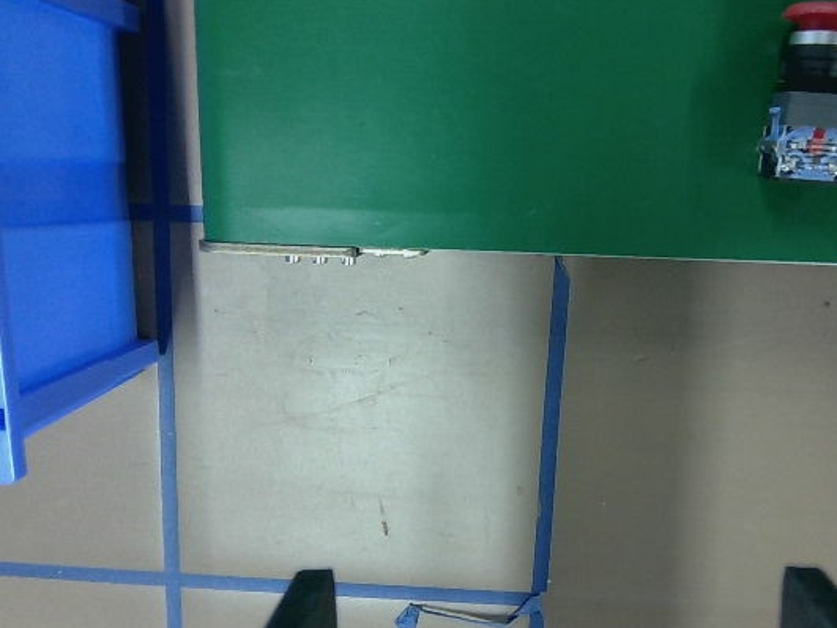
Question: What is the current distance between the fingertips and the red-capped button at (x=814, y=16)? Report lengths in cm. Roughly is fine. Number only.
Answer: 29

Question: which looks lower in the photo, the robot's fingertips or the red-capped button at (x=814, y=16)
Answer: the robot's fingertips

